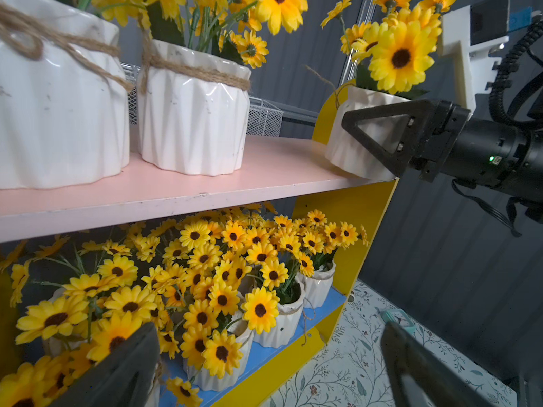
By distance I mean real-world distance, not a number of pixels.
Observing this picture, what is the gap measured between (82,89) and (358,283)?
825mm

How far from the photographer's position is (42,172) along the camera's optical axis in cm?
11.1

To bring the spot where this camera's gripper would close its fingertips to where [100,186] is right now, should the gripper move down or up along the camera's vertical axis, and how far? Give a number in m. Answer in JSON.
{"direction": "up", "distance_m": 0.059}

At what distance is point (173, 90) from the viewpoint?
0.499 feet

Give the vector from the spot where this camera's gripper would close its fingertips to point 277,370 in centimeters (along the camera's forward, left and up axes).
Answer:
(30.6, -1.1, -22.5)

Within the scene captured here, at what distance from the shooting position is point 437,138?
20.8cm

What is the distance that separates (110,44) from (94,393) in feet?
0.488

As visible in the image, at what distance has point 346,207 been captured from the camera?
1.552 feet

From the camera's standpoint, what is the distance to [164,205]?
0.137 metres

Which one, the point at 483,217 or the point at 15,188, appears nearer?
the point at 15,188

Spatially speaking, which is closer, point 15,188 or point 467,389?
point 467,389

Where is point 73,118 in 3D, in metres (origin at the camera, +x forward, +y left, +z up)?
(0.112, 0.099, 0.040)

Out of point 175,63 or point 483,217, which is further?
point 483,217

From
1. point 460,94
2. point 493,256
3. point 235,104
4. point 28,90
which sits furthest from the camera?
point 493,256

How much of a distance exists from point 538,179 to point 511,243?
0.520 m

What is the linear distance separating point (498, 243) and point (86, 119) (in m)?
0.828

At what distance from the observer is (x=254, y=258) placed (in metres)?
0.280

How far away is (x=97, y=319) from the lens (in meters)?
0.174

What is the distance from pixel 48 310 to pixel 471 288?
2.830 ft

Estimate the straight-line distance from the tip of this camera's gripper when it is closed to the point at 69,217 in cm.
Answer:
10.7

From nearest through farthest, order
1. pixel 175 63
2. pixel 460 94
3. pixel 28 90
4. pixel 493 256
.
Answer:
pixel 28 90
pixel 175 63
pixel 460 94
pixel 493 256

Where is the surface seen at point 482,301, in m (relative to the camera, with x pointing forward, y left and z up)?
(0.617, -0.568, -0.247)

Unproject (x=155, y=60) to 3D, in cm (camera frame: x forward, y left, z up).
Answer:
(15.1, 7.8, 9.0)

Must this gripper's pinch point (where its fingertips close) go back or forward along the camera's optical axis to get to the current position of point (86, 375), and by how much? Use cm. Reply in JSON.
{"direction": "back", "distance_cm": 3.0}

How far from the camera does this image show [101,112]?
0.400 feet

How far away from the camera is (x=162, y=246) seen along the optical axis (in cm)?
35.5

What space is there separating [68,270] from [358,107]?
372mm
